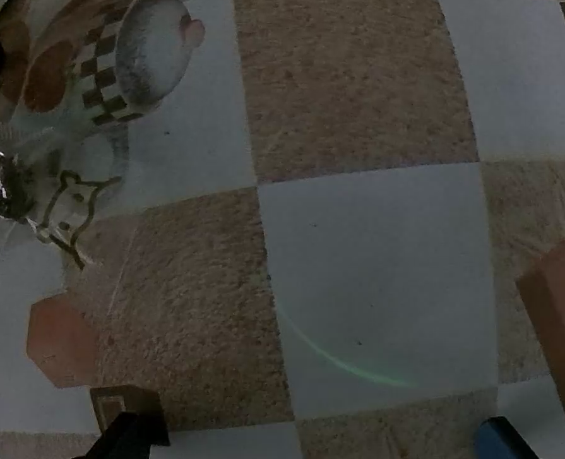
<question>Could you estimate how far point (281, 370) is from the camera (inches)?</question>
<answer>Around 3.9 inches.</answer>
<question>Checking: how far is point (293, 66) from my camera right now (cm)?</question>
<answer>Estimated at 9.9 centimetres.</answer>
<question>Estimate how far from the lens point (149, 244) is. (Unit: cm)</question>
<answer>The depth is 10.2 centimetres.</answer>
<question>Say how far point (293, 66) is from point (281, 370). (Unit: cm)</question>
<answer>My estimate is 8.2 centimetres.</answer>
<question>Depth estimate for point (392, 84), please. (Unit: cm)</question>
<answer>Estimated at 9.7 centimetres.</answer>
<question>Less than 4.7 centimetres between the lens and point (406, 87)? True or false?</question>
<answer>false</answer>
